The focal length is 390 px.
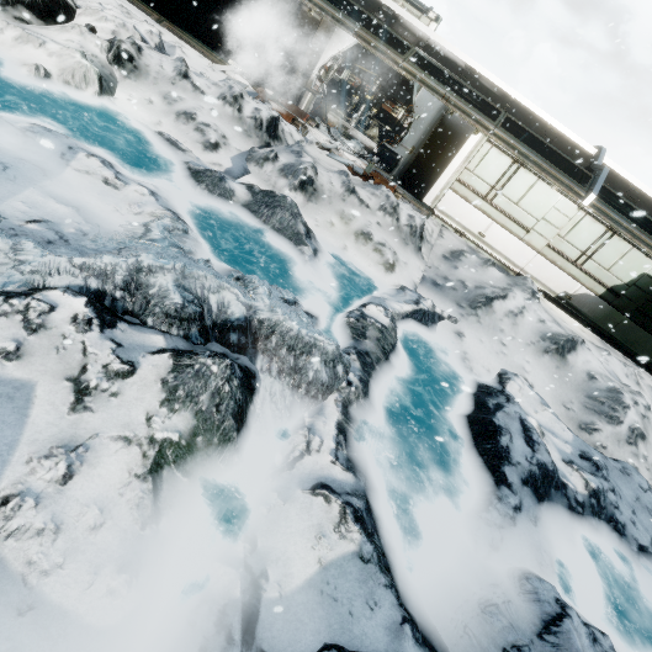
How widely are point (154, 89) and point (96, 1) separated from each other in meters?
4.31

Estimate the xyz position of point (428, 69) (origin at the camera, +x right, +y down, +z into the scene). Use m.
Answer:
(4.34, -10.90, 16.00)

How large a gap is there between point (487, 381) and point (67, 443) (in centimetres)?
739

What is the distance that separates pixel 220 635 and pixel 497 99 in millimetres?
15921

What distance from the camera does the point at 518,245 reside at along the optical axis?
42.3ft

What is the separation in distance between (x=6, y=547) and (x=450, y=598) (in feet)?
12.4

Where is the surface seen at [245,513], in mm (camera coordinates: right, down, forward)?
(-708, 1647, 3624)

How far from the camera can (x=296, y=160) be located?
31.4 feet

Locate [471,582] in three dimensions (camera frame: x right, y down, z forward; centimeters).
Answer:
(154, 269, 433)

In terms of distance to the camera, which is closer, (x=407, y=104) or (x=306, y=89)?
(x=306, y=89)

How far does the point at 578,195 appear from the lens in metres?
12.2

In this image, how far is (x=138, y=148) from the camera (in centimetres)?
777

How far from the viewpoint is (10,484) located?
2613mm

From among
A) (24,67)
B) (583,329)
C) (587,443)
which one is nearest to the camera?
(24,67)

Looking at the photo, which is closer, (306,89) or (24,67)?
(24,67)

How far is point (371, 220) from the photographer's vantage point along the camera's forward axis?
991 cm

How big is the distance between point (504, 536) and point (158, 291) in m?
5.05

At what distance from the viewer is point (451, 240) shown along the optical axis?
12.5 metres

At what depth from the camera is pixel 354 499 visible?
3.97 meters

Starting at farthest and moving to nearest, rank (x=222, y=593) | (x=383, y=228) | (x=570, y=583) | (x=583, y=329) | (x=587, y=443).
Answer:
(x=583, y=329), (x=383, y=228), (x=587, y=443), (x=570, y=583), (x=222, y=593)

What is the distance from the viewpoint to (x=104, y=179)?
575 cm

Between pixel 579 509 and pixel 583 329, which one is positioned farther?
pixel 583 329

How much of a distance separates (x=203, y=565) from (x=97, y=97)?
350 inches
